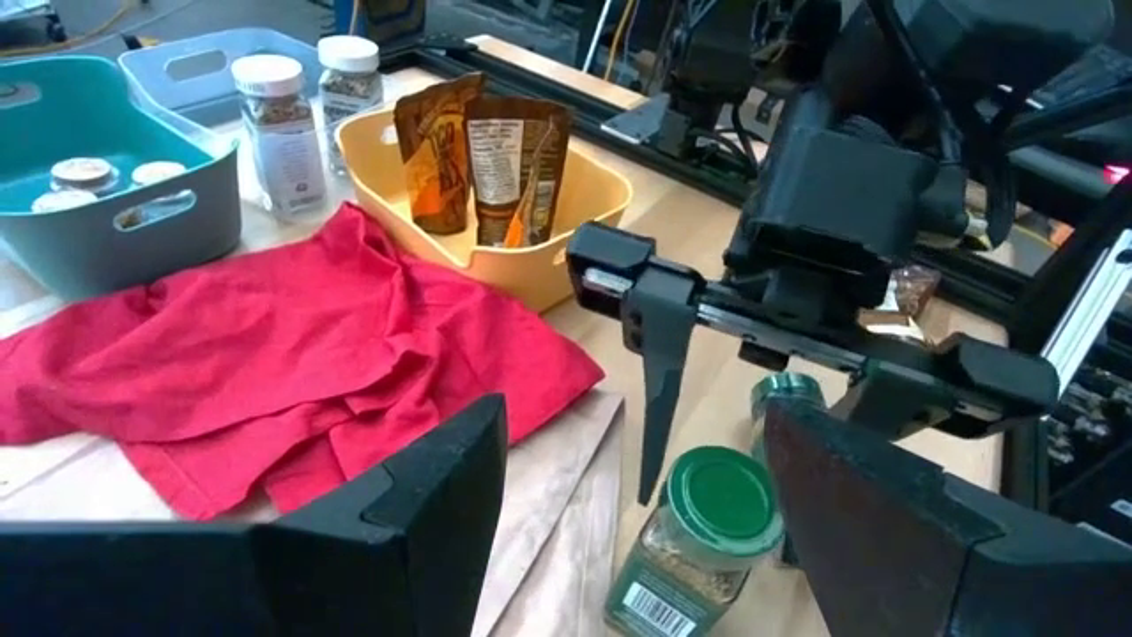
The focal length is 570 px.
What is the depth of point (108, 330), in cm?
33.2
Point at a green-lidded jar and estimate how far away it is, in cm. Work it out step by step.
Location: (713, 528)
Endpoints: (647, 525), (746, 575)
Size in pixels = √((746 − 647)² + (575 − 525)²) = 111 px
Actual size ≈ 4.0 cm
Distance from the camera = focal length × actual size / size in pixels = 570 × 4.0 / 111 = 20.5 cm
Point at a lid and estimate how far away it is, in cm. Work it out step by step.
Location: (266, 73)
Endpoints: (234, 76), (301, 76)
Size in pixels = 301 − 234 = 67 px
Actual size ≈ 4.5 cm
Distance from the camera = focal length × actual size / size in pixels = 570 × 4.5 / 67 = 38.3 cm
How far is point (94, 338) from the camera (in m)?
0.33
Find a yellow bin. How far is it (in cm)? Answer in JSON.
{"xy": [524, 271], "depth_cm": 36.3}
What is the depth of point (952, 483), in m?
0.07
